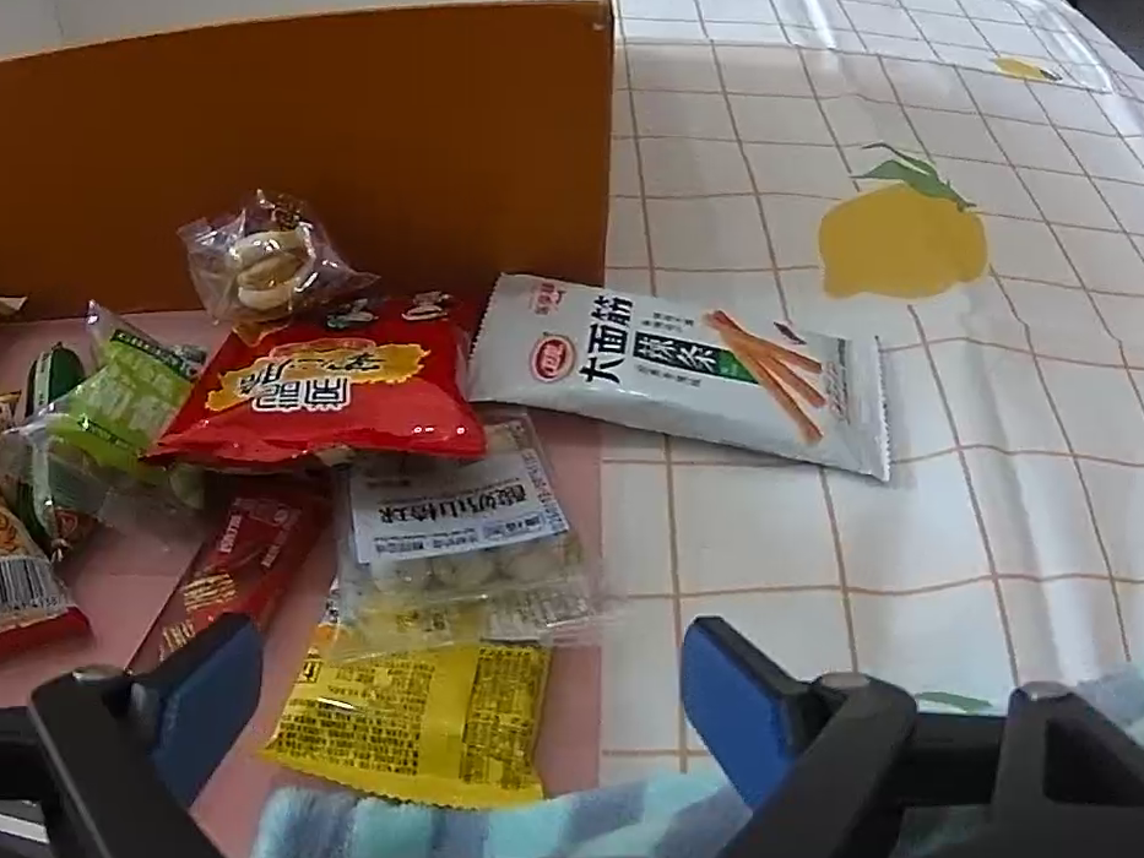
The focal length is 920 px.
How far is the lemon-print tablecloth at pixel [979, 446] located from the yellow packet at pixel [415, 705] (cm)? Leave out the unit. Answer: 20
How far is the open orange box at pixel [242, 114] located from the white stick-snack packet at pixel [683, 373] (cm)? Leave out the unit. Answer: 16
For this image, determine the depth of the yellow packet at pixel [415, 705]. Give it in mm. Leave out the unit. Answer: 213
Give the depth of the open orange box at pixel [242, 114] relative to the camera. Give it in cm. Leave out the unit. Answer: 28
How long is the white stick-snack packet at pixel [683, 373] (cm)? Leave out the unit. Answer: 14
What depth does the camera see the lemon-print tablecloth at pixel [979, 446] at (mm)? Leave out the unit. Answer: 268
